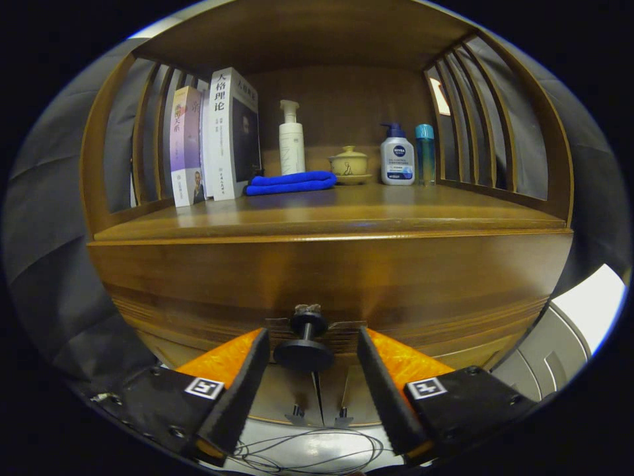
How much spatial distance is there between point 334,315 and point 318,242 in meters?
0.062

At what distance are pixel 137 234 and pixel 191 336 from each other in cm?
12.6

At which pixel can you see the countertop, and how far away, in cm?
(339,215), 14.7 cm

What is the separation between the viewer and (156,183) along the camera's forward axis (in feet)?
0.925

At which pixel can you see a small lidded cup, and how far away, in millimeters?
[349, 162], 363 millimeters

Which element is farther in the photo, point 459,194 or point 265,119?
point 265,119

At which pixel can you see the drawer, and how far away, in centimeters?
(326,291), 13.8 centimeters

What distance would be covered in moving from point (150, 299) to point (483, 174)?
0.496 metres

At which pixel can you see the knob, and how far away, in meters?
(304, 344), 0.107 meters

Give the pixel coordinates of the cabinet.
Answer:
(108, 198)

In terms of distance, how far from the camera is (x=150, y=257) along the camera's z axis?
145 mm

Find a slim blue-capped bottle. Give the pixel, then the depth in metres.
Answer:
[425, 152], 0.348 metres

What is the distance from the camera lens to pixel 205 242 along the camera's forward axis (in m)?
0.135

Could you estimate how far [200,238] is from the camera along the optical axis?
0.453 feet

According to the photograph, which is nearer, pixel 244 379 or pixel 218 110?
pixel 244 379

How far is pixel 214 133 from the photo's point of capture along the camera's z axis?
0.857 ft

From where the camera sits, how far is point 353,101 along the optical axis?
15.62 inches

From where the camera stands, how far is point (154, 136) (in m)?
0.252

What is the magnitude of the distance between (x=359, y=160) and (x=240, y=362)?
0.378 meters

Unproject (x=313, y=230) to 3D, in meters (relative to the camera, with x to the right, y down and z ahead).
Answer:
(-0.002, -0.005, 0.132)

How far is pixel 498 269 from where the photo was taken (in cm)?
12.4

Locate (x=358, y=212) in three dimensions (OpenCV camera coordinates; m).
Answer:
(0.029, -0.021, 0.150)
